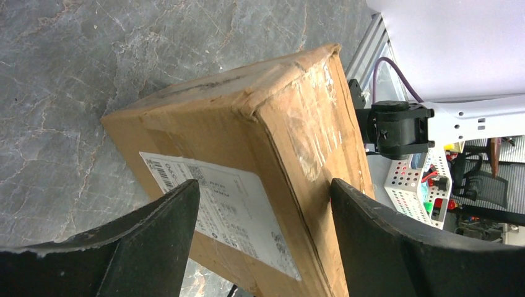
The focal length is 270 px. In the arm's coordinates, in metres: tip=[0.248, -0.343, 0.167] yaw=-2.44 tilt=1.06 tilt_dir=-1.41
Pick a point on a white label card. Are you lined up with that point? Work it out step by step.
White label card: pixel (236, 218)
Spot straight below the gripper: (263, 182)
Offset right in the image ≈ -0.009 m
Offset up in the image ≈ -0.021 m
Image right, in the arm's axes = (cos(yaw), sin(yaw)) = (cos(-2.44), sin(-2.44)) = (-0.764, -0.645)
Image up, in the arm's axes = (-sin(yaw), cos(yaw)) = (0.645, -0.764)
Move = offset right × image right + offset up × image up = -0.009 × (-0.764, -0.645) + (-0.021) × (0.645, -0.764) = (-0.007, 0.022) m
New position = tip + move = (0.248, -0.343) + (-0.007, 0.022) = (0.241, -0.321) m
Distance to move = √((-0.007)² + 0.022²) = 0.023 m
Lined up (within 0.02 m)? 0.023 ≥ 0.02, so no
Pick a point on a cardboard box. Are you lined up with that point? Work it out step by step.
Cardboard box: pixel (248, 129)
Spot straight below the gripper: (263, 182)
Offset right in the image ≈ -0.032 m
Offset up in the image ≈ 0.029 m
Image right, in the arm's axes = (cos(yaw), sin(yaw)) = (cos(-2.44), sin(-2.44)) = (-0.764, -0.645)
Image up, in the arm's axes = (-sin(yaw), cos(yaw)) = (0.645, -0.764)
Move = offset right × image right + offset up × image up = -0.032 × (-0.764, -0.645) + 0.029 × (0.645, -0.764) = (0.043, -0.002) m
New position = tip + move = (0.248, -0.343) + (0.043, -0.002) = (0.291, -0.345) m
Distance to move = √(0.043² + (-0.002)²) = 0.043 m
Lined up (within 0.02 m)? 0.043 ≥ 0.02, so no
